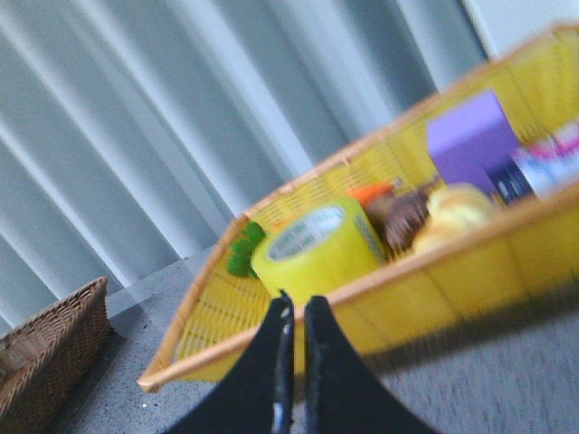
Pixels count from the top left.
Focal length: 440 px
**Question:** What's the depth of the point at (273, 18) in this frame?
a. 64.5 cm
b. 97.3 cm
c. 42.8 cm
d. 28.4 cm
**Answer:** a. 64.5 cm

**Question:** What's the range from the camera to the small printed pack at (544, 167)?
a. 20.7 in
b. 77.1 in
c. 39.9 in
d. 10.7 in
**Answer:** d. 10.7 in

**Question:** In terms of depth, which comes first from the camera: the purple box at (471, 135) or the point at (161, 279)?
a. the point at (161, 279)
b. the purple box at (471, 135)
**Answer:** b. the purple box at (471, 135)

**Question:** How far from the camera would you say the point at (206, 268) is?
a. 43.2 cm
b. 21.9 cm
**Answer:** a. 43.2 cm

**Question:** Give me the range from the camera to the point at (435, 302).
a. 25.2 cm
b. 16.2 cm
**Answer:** a. 25.2 cm

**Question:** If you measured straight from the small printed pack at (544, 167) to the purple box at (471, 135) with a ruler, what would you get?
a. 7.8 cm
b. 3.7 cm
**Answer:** a. 7.8 cm

